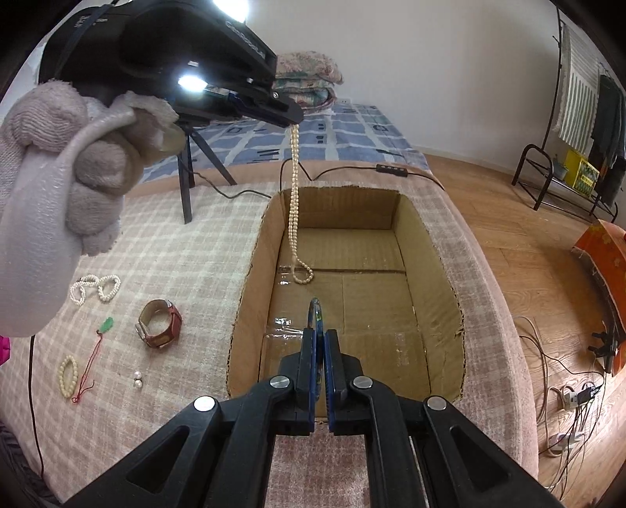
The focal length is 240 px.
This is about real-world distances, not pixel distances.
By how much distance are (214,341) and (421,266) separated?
23.1 cm

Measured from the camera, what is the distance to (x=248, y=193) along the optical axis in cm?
41.7

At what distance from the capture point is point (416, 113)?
48.02 inches

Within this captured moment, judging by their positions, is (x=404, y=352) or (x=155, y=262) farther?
(x=155, y=262)

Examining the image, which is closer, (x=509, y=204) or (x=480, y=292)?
(x=480, y=292)

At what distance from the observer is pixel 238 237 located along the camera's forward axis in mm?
336

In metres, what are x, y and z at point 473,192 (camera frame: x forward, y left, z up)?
(1.089, -0.890, 0.446)

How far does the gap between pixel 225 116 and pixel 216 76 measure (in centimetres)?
5.8

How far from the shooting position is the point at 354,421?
2.48 inches

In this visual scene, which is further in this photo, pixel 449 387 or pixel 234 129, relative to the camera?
pixel 234 129

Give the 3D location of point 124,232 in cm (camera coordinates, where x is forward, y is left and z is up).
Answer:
(36.6, 38.1, 7.9)

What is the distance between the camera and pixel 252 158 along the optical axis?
0.58m

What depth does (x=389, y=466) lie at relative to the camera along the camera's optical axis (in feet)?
0.13

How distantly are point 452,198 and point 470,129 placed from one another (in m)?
0.76

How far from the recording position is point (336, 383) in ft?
0.25

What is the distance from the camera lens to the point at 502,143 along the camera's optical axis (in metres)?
1.20

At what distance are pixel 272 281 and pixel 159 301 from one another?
0.14 meters
